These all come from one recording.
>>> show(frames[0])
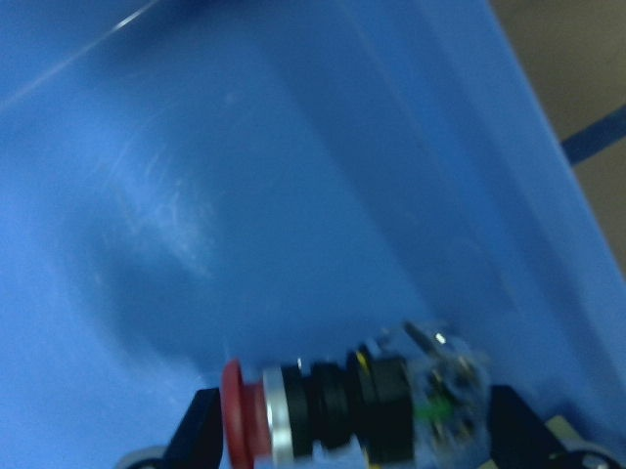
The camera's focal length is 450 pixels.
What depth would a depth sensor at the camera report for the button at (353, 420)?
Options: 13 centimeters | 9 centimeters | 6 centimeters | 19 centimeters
13 centimeters
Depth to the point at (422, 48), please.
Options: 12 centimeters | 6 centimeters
12 centimeters
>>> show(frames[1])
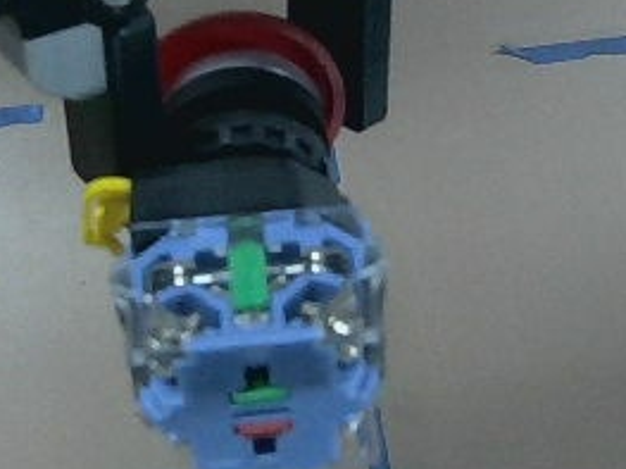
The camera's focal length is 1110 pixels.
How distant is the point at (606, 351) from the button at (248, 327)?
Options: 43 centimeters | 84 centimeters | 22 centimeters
43 centimeters
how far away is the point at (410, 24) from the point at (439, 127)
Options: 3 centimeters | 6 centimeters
6 centimeters
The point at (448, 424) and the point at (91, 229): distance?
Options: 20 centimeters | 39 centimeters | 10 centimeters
39 centimeters
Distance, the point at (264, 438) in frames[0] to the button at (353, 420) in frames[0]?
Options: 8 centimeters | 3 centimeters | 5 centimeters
3 centimeters
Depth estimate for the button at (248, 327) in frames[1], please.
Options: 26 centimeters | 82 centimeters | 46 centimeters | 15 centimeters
15 centimeters
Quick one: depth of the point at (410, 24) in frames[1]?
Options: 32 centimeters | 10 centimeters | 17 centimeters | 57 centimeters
57 centimeters
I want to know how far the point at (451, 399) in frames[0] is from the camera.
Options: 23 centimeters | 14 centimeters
14 centimeters
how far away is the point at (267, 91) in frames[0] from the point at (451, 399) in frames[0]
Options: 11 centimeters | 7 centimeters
11 centimeters
